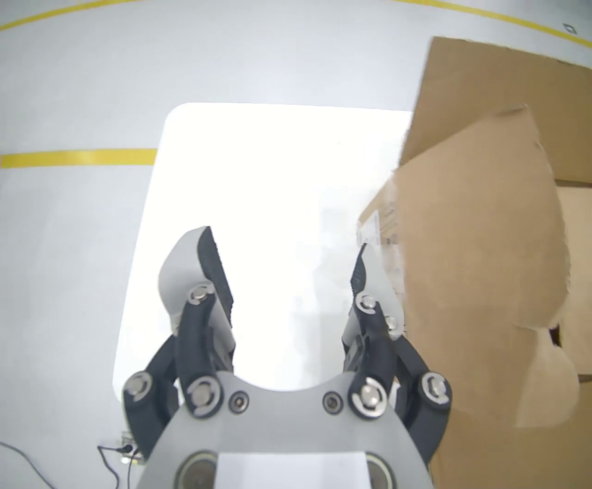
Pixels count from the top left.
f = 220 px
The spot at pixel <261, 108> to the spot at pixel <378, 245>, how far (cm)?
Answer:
~37.6 cm
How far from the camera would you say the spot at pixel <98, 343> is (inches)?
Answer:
~36.8 in
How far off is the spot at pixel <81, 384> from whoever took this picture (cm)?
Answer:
~89.0 cm
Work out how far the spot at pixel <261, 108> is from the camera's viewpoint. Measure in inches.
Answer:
~18.0 in
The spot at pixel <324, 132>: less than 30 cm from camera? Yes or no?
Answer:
no
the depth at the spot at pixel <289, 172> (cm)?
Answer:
~42.4 cm
